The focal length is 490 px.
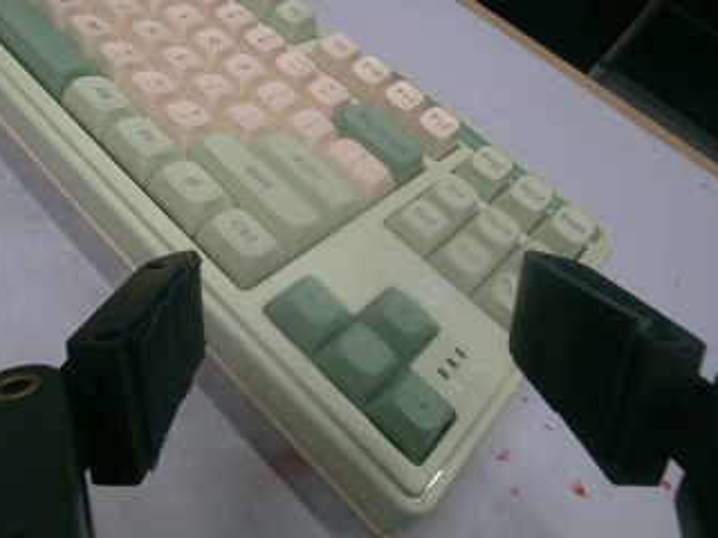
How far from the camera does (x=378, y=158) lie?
0.604 feet

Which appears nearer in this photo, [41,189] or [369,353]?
[369,353]

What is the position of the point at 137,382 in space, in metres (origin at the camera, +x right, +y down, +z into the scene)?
(-0.031, 0.016, 0.065)

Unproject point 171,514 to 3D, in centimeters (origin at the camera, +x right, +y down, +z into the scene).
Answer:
(-4.6, 6.0, 11.5)

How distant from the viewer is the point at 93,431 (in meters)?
0.065

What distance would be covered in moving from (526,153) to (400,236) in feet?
0.539

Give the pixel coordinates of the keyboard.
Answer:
(295,189)

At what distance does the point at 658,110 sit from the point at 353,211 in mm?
1630

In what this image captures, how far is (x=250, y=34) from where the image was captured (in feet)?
0.650

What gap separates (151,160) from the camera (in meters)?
0.144

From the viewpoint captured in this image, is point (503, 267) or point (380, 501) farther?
point (503, 267)

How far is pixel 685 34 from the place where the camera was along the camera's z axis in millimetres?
1358

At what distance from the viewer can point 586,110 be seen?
373 millimetres

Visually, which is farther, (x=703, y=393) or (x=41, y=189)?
(x=41, y=189)

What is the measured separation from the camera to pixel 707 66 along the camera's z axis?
1.364m

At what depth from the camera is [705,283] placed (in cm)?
28.1

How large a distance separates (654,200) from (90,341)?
34.3 centimetres

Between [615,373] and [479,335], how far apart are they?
0.255 ft
